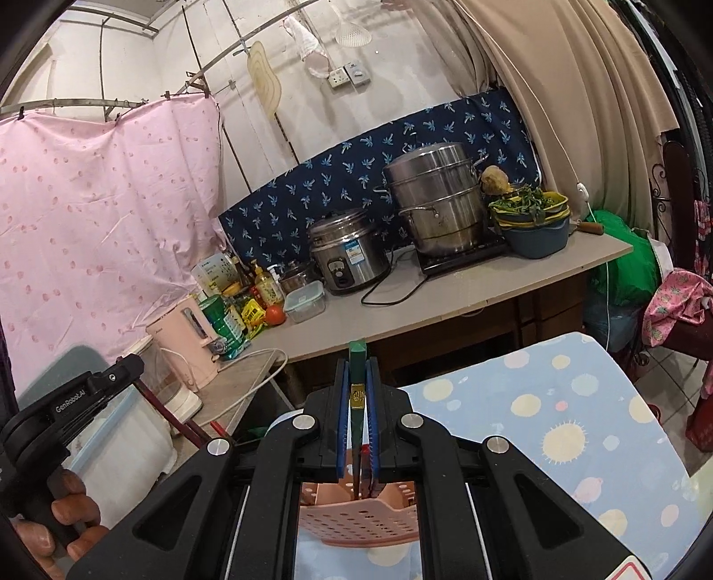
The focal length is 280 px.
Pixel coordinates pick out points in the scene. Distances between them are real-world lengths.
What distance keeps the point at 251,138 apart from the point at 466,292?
119.2 centimetres

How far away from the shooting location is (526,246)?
0.642 metres

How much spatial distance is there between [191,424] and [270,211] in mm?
1107

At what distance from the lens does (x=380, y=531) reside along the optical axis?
218mm

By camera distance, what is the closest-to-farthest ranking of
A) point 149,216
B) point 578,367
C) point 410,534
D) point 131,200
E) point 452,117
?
point 410,534
point 578,367
point 131,200
point 149,216
point 452,117

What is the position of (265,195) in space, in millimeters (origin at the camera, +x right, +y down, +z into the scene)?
(-413, -467, 1124)

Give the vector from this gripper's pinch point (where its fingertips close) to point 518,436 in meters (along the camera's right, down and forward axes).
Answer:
(0.215, 0.147, 0.166)

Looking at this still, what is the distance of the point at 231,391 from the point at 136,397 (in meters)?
0.265

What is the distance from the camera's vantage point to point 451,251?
78.5cm

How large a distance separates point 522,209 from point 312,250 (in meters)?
0.688

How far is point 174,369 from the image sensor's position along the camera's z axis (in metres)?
0.626

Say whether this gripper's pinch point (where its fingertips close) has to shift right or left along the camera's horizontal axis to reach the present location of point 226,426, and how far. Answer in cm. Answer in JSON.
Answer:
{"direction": "left", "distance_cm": 27.4}

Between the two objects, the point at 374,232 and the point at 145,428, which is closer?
the point at 145,428

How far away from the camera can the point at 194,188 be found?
38.52 inches

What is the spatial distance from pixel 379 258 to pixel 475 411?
67.4 cm

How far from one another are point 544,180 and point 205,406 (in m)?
1.350

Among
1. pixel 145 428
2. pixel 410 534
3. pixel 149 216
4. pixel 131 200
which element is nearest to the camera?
pixel 410 534

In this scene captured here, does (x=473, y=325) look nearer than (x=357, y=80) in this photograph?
Yes

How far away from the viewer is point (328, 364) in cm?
85.6

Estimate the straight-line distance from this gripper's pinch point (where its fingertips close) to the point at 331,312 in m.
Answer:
0.759

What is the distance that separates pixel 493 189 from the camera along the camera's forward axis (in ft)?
2.552

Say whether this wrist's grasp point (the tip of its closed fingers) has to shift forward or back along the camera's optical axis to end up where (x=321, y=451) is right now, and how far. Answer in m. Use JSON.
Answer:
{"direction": "back", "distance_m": 0.061}

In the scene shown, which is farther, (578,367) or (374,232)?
(374,232)

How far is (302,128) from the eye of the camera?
1076 millimetres

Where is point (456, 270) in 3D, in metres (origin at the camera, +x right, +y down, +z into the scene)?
(0.293, -0.088, 0.791)

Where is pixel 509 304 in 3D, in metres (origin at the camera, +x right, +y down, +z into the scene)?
(0.426, 0.014, 0.700)

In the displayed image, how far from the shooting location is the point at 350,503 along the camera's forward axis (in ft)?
0.602
